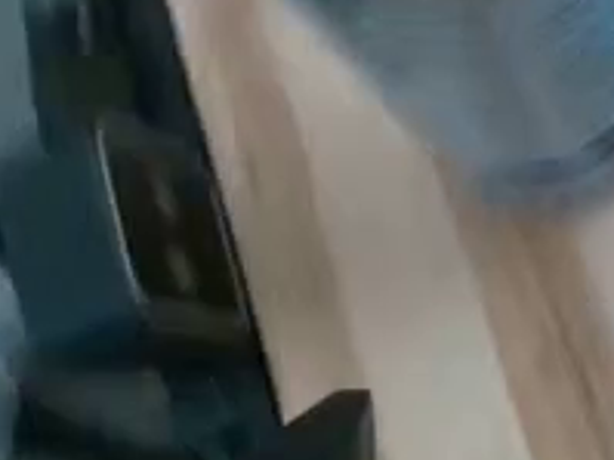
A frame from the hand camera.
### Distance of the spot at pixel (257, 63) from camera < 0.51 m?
yes

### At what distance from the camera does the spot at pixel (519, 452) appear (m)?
about 0.221 m

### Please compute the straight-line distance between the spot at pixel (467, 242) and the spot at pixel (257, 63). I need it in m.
about 0.076 m

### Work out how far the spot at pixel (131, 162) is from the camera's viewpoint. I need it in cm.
about 21.7 cm

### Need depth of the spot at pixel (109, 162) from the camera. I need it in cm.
about 20.8 cm

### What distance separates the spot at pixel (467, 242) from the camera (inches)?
about 9.4 in

